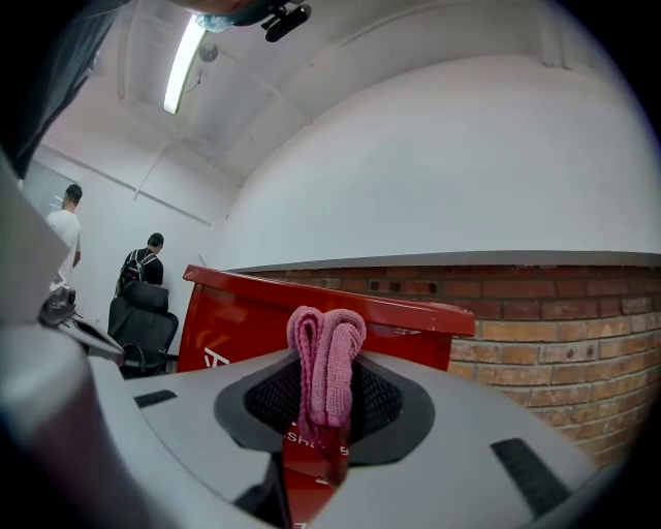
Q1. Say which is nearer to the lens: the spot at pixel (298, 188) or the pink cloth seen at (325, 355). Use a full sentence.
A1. For the spot at pixel (298, 188) versus the pink cloth seen at (325, 355), closer to the camera is the pink cloth seen at (325, 355).

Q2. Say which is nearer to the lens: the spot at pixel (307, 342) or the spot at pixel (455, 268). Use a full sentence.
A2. For the spot at pixel (307, 342) versus the spot at pixel (455, 268), closer to the camera is the spot at pixel (307, 342).

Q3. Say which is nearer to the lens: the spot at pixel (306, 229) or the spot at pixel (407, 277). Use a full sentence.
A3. For the spot at pixel (306, 229) versus the spot at pixel (407, 277), closer to the camera is the spot at pixel (407, 277).

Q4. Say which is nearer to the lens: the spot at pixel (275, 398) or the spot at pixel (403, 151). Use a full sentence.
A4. For the spot at pixel (275, 398) versus the spot at pixel (403, 151), closer to the camera is the spot at pixel (275, 398).

